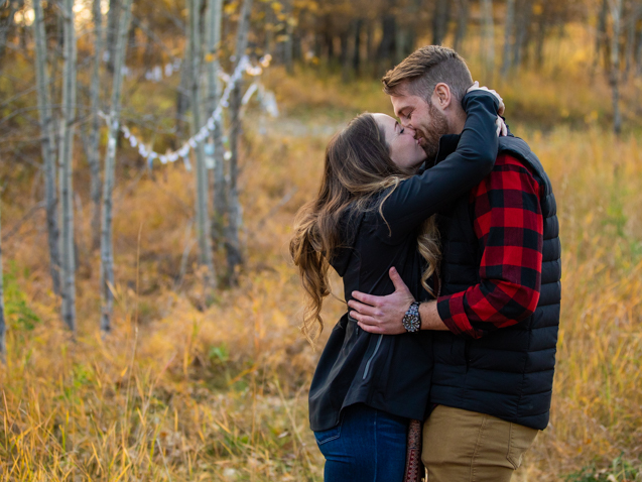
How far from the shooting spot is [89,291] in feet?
23.1

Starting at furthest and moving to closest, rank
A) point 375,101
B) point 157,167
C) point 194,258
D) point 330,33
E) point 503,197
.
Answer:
1. point 330,33
2. point 375,101
3. point 157,167
4. point 194,258
5. point 503,197

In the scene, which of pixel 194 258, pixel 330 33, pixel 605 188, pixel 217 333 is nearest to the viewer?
pixel 217 333

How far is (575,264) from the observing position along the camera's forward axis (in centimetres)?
463

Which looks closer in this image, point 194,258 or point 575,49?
point 194,258

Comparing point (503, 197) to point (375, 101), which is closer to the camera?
point (503, 197)

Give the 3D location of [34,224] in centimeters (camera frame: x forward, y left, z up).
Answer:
(862, 370, 22)

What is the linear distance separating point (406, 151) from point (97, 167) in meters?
5.31

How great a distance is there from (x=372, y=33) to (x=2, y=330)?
70.5 feet

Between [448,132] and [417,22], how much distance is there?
21072 mm

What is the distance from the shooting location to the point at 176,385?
405cm

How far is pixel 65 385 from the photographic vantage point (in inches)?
141

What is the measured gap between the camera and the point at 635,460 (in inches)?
119

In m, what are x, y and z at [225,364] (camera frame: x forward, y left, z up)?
(4.55, 0.66, -0.86)

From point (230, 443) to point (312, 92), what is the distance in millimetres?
16650

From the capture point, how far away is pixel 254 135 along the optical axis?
10942 mm

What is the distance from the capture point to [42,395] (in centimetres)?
346

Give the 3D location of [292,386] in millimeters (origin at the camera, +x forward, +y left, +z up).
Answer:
(4334, 184, -973)

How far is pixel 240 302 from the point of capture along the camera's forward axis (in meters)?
5.46

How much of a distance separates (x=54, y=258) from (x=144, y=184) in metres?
3.97

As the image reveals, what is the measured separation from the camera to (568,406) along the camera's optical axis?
11.0 feet

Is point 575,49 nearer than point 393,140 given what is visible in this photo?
No

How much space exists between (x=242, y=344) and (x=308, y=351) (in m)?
0.49
